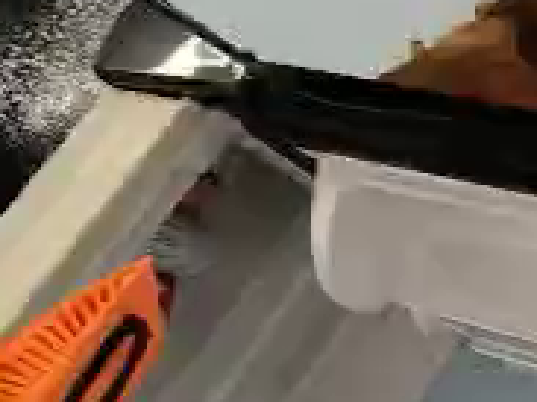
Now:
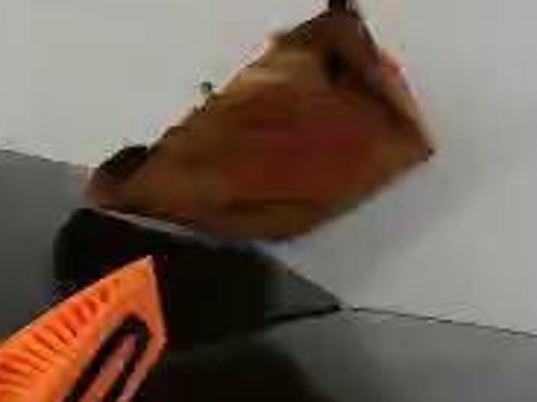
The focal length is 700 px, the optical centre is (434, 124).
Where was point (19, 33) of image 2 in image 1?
[228, 28]
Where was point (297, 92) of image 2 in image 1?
[491, 57]
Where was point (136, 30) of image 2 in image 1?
[330, 29]
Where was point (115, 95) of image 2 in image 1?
hidden
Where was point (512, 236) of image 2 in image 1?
out of view
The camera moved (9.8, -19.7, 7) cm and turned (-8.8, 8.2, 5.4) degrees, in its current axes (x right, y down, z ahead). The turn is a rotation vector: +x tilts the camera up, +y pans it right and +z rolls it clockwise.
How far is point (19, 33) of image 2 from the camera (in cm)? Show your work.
In image 1: (228, 28)
Lens distortion: small
Corrected for the turn = (228, 28) rotated by (8.8, -8.2, -5.4) degrees = (90, -67)
Shift in y = -67 - 33 = -100 px
Pixels from centre = -67 - 124 = -191 px
Depth = (focal length * move down - pixels from centre * move ahead) / shift = (700 * (-19.7) - (-191) * 7) / (-100) = (-13790 - (-1337)) / (-100) = -12453 / (-100) = 124.5 cm
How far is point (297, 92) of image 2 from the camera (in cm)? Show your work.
In image 1: (491, 57)
Lens distortion: small
Corrected for the turn = (491, 57) rotated by (8.8, -8.2, -5.4) degrees = (379, -54)
Shift in y = -54 - 92 = -146 px
Pixels from centre = -54 - 124 = -178 px
Depth = (focal length * move down - pixels from centre * move ahead) / shift = (700 * (-19.7) - (-178) * 7) / (-146) = (-13790 - (-1246)) / (-146) = -12544 / (-146) = 85.9 cm
